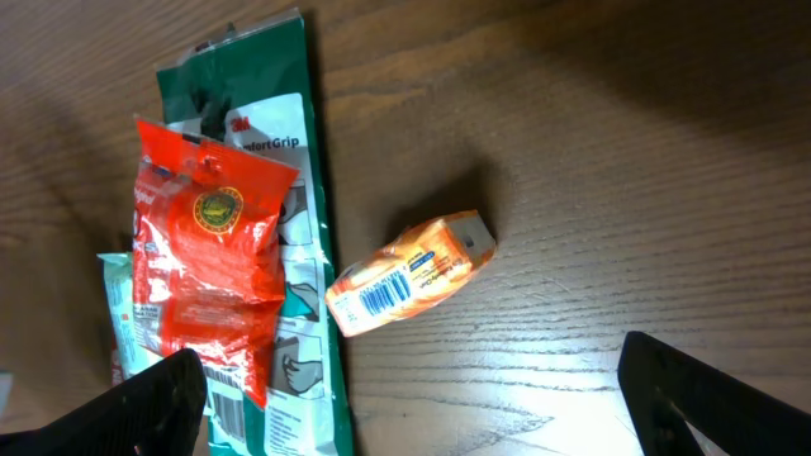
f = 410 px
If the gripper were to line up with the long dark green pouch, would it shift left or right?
left
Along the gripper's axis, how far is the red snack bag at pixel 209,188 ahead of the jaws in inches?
approx. 5.5 inches
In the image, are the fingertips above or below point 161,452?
above
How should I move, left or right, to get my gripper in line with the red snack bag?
left
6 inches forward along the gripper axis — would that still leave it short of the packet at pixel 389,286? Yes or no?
no
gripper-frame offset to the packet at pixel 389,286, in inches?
left: 0.2 inches, then down: 1.1 inches, then forward: 3.2 inches
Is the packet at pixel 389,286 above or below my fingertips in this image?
above
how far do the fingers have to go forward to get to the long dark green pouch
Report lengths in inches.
approx. 7.7 inches
